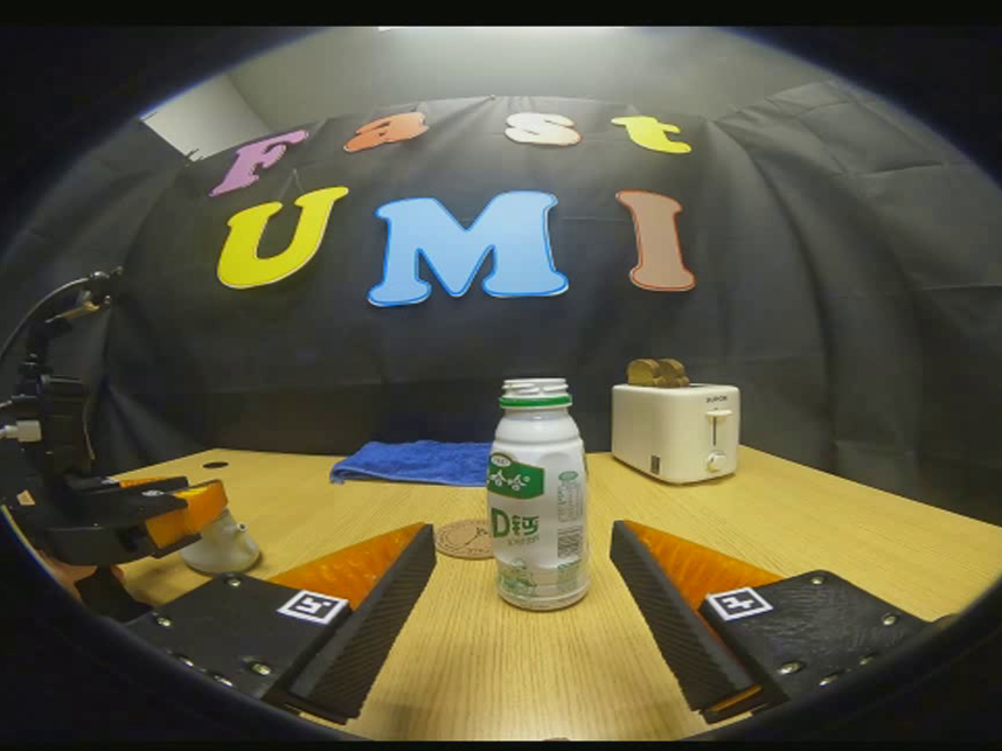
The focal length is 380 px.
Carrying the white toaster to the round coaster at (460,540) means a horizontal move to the left in the frame.
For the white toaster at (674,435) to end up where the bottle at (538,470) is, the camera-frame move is 17.9cm to the left, 1.0cm down and 23.2cm back.
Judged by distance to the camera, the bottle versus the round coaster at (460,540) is closer.
